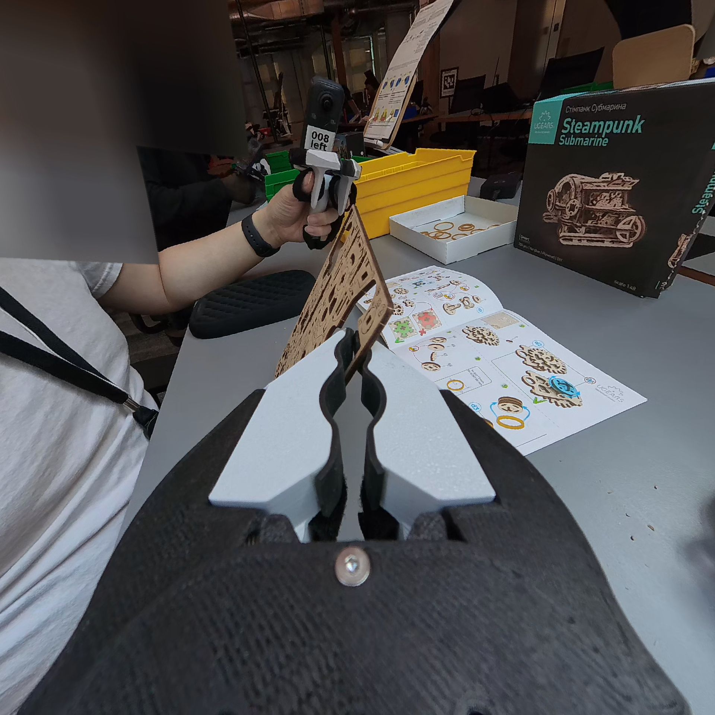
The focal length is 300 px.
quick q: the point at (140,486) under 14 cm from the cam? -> No.
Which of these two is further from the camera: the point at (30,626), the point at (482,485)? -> The point at (30,626).
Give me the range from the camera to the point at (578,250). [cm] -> Around 35.9 cm.
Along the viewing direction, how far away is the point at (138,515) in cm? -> Around 6.2 cm.
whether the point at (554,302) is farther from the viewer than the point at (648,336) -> Yes.
